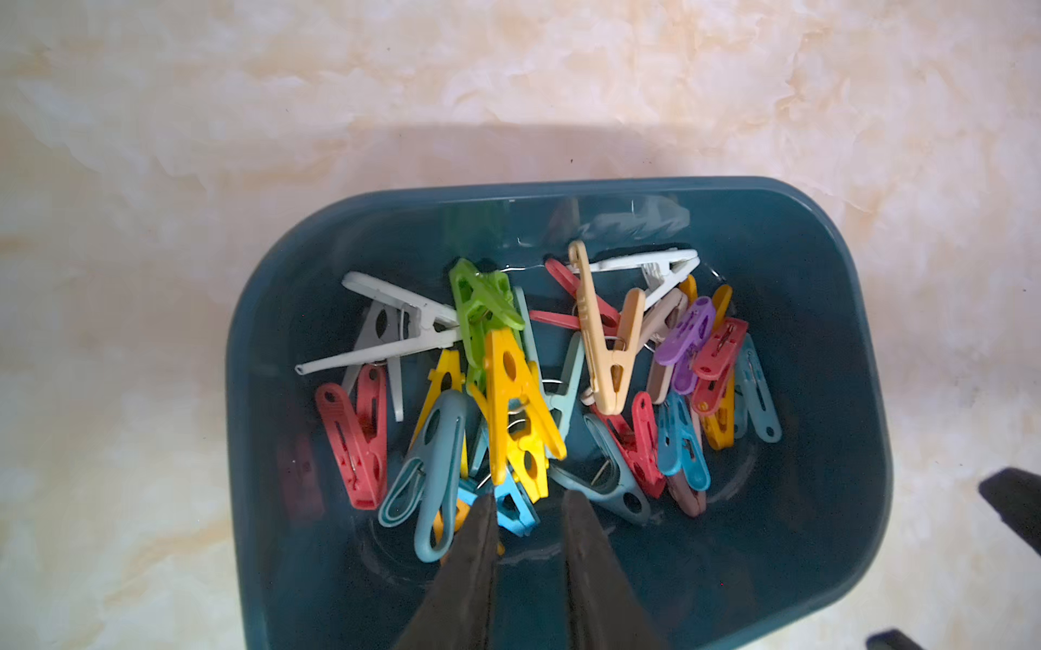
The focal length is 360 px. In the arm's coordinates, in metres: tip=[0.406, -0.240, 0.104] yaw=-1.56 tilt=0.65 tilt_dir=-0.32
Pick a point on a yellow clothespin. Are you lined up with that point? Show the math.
Yellow clothespin: pixel (513, 405)
Where the gripper would land if it went straight down: (488, 463)
Gap right in the picture: about 0.011 m
Gap up in the picture: about 0.022 m
Picture right, in the arm's axes = (cos(yaw), sin(yaw)) = (cos(-1.56), sin(-1.56)) = (0.011, -1.000)
Picture up, in the arm's axes = (-sin(yaw), cos(yaw)) = (1.000, 0.011)
Move = gap right * picture right + gap up * picture up = 0.011 * (0.011, -1.000) + 0.022 * (1.000, 0.011) = (0.022, -0.011) m
Target = tip + move = (0.406, -0.240) + (0.022, -0.011) = (0.428, -0.251) m
Distance to move = sqrt(0.022^2 + (-0.011)^2) = 0.025 m
Lined up (within 0.02 m)? 0.025 >= 0.02, so no
